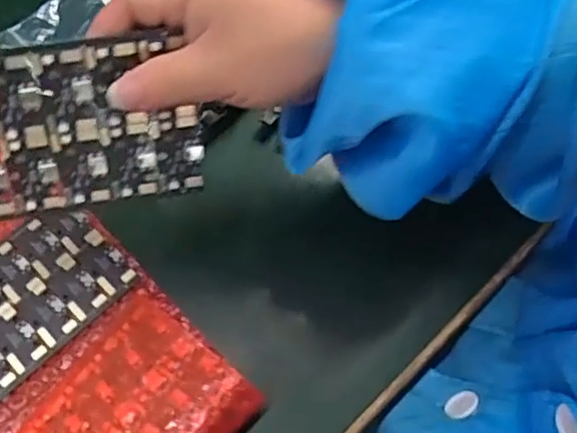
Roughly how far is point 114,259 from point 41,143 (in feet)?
0.389

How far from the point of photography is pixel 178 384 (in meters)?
0.325

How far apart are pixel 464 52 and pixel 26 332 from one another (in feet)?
0.907

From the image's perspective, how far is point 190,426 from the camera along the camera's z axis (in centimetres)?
31.5

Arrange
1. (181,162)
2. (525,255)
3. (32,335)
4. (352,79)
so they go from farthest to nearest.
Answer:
(525,255) → (32,335) → (181,162) → (352,79)

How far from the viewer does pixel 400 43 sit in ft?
0.787

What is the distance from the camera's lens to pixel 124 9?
0.257m

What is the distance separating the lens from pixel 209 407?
1.049ft

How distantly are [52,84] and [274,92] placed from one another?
0.310 ft

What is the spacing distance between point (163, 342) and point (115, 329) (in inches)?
1.23

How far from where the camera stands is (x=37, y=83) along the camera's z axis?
25.9cm

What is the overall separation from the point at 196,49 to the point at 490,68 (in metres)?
0.115

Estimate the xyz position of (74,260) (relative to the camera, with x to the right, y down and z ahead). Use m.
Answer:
(-0.131, 0.027, 0.375)

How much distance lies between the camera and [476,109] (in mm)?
258

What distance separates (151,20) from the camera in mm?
259

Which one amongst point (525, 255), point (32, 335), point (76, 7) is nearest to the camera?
point (32, 335)

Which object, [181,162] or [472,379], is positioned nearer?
[181,162]

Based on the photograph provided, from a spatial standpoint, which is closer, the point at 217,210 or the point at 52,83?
the point at 52,83

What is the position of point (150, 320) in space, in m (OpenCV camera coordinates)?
(-0.077, 0.058, 0.343)

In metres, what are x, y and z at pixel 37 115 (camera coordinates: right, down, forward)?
(-0.109, -0.044, 0.267)

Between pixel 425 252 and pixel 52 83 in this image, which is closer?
pixel 52 83

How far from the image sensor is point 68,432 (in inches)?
12.54

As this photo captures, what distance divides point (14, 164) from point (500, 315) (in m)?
0.283
